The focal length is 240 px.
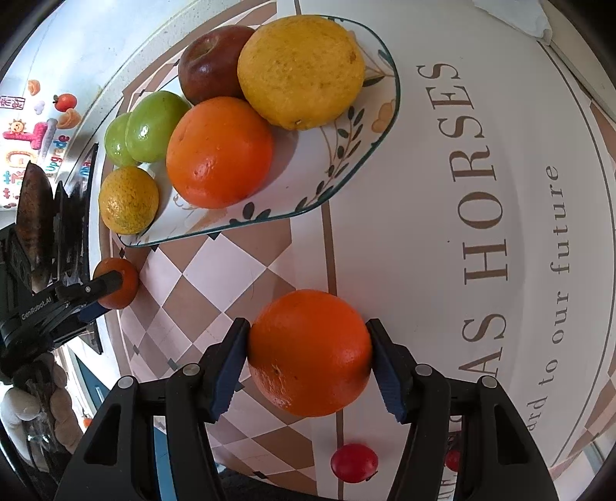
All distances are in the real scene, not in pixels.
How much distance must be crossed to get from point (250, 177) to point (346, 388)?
10.6cm

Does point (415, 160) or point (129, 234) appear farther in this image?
point (129, 234)

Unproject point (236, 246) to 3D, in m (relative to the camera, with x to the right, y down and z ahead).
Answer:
(-0.047, -0.010, 0.155)

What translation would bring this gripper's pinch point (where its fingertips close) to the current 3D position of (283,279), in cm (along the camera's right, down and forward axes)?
(-1.4, -2.6, 1.4)

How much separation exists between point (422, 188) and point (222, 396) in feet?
0.434

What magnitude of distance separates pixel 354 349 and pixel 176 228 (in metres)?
0.135

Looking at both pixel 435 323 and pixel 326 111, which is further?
pixel 435 323

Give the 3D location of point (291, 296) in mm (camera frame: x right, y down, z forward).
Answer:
(-7, 16, 108)

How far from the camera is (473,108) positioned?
0.093 meters

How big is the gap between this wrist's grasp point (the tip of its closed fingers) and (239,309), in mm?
54

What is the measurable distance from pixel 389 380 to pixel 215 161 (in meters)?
0.118

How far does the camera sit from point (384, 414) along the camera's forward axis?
12.3 centimetres

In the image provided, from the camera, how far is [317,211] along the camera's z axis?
5.24 inches

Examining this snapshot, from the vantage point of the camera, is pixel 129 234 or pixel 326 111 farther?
pixel 129 234

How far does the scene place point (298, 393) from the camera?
3.50 inches

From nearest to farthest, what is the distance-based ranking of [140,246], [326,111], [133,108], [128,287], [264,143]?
[326,111], [264,143], [140,246], [128,287], [133,108]

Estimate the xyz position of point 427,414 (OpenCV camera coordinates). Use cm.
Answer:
(3.5, 4.4, 5.2)

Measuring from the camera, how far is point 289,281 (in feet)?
0.465

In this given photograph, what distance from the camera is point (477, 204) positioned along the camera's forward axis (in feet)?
0.328

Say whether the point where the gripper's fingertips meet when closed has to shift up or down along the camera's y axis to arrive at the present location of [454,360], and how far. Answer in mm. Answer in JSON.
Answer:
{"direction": "down", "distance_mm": 20}

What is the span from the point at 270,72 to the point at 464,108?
0.112m

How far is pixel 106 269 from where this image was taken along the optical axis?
6.56 inches

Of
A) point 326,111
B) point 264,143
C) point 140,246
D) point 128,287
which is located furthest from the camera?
point 128,287

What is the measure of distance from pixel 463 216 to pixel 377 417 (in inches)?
5.15

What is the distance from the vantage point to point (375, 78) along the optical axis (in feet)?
0.310

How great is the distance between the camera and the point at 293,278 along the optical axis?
5.54 inches

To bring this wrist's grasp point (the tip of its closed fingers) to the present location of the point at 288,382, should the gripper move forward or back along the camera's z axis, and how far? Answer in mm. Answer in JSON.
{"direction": "back", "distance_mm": 39}
